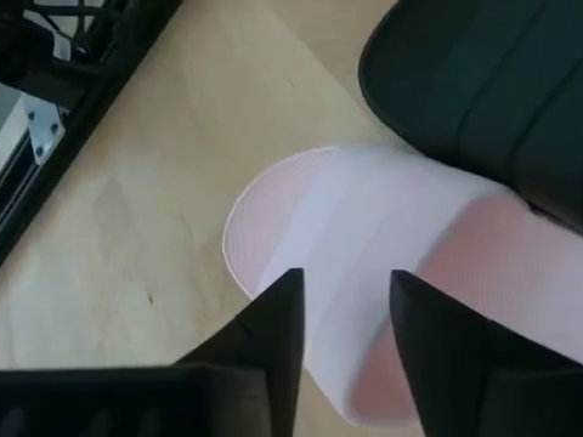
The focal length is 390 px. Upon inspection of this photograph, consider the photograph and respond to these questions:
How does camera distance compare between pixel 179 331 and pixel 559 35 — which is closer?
pixel 559 35

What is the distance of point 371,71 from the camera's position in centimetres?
18.6

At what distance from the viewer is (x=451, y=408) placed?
69mm

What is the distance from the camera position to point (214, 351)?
0.063 m

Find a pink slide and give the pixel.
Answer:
[434, 279]

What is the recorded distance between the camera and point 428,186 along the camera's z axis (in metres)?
0.131

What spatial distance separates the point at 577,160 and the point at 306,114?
0.509 feet

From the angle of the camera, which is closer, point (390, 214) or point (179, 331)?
point (390, 214)

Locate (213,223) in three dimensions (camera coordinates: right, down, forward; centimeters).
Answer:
(-5.3, 0.4, 27.0)

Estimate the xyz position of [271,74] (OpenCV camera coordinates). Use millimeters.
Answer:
(-13, -95, 261)

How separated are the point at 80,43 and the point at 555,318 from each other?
0.416m

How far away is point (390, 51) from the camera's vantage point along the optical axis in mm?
180

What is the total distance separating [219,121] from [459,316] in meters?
0.242

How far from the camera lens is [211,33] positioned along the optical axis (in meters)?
0.305

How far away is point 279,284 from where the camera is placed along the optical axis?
0.094 m

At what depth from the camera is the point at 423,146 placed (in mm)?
159

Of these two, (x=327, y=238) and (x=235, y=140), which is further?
(x=235, y=140)

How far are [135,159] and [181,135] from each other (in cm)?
5.8
